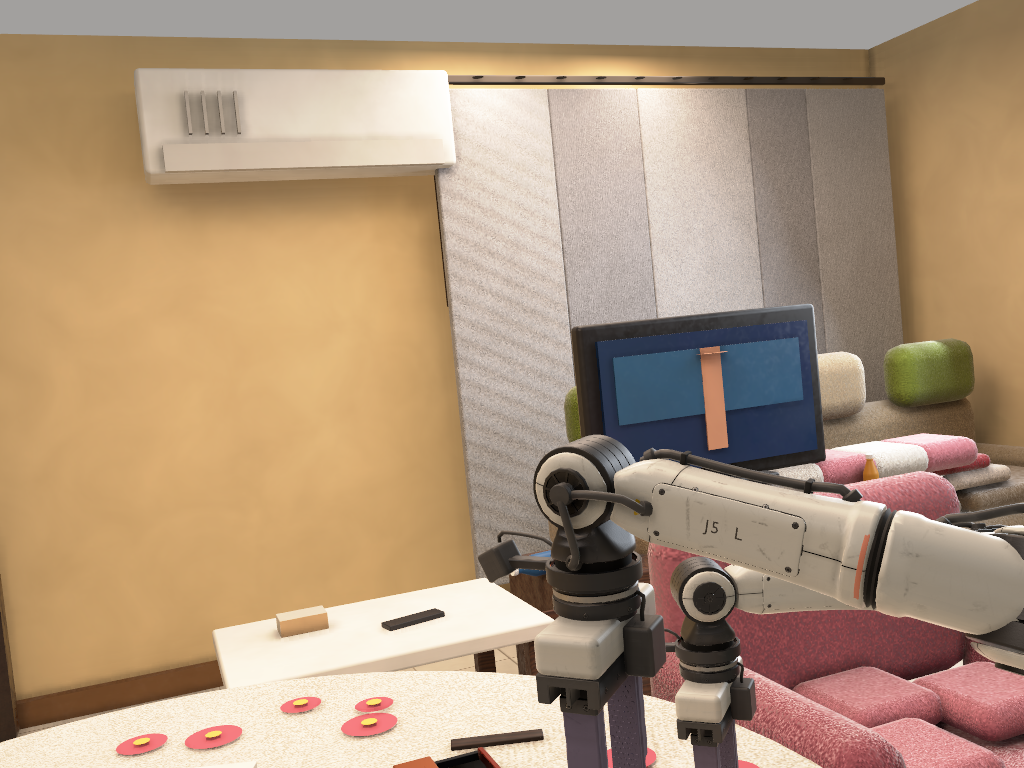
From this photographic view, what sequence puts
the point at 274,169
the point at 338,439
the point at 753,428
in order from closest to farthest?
1. the point at 753,428
2. the point at 274,169
3. the point at 338,439

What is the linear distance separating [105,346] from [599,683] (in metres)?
3.672

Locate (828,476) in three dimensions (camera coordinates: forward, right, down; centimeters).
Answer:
(354.1, 117.1, 34.2)

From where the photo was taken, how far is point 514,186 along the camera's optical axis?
4.214 metres

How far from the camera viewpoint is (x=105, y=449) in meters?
3.874

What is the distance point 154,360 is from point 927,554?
3.796m

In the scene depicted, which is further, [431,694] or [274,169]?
[274,169]

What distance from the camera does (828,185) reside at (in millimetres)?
4817

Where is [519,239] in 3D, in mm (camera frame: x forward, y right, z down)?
(4225, 33, -638)

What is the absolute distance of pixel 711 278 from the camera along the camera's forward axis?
458.0 cm

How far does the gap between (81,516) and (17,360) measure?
2.183 ft

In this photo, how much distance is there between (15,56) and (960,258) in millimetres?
4366

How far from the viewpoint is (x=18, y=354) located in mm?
3757

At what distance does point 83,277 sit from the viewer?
12.588 ft

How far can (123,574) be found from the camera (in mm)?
3904

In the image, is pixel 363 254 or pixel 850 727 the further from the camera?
pixel 363 254

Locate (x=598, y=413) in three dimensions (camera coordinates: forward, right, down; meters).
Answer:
(3.242, 0.293, 0.100)

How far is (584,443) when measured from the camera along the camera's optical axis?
67.5 centimetres

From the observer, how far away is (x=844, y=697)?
7.033 ft

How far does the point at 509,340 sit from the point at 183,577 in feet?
5.578

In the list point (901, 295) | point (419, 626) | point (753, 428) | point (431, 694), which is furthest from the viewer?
point (901, 295)

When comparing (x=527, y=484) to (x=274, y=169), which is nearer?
(x=274, y=169)

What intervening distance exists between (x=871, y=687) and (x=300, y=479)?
8.668ft
